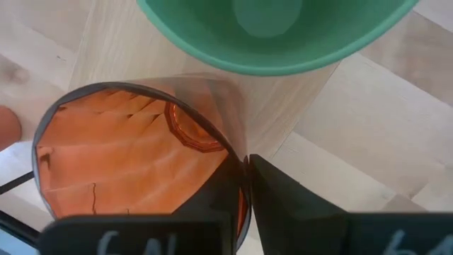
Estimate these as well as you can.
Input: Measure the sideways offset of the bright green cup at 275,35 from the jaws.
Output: Right: 0.027 metres
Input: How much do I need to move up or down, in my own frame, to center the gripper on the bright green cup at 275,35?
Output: Up: 0.061 metres
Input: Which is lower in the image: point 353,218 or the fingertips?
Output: Point 353,218
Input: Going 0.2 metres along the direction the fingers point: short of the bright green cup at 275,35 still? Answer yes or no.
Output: No
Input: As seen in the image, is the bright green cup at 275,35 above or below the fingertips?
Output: Above
